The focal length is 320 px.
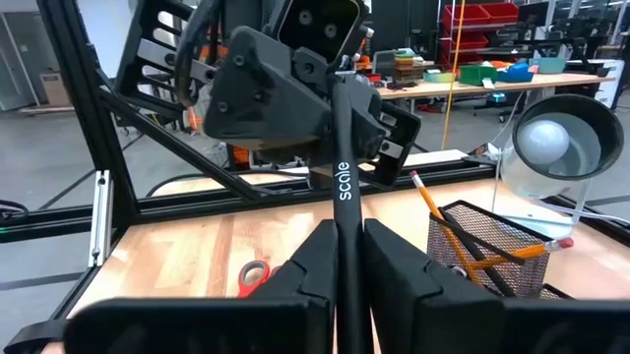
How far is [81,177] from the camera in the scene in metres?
2.848

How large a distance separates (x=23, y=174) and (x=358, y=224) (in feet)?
13.152

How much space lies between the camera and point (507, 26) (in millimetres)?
3819

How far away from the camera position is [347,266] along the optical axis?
93 millimetres

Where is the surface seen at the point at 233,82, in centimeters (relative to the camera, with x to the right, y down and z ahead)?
(-3.8, -4.5, 14.6)

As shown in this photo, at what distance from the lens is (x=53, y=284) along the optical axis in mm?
441

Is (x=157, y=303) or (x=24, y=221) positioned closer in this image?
(x=157, y=303)

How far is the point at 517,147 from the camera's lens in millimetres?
393

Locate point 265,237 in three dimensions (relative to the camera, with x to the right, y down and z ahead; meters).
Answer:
(-0.081, 0.092, 0.497)

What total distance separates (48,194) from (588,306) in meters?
3.344

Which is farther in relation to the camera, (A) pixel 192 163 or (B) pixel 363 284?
(A) pixel 192 163

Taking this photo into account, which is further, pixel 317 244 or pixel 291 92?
pixel 291 92

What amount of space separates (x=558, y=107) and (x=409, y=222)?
0.824 feet

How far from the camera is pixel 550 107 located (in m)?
0.396

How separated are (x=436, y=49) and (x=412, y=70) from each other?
2284mm

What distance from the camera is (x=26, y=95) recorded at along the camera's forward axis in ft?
15.936

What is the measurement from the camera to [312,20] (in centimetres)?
19.7

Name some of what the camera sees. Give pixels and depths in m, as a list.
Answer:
- black pen [343,147]: 0.121 m
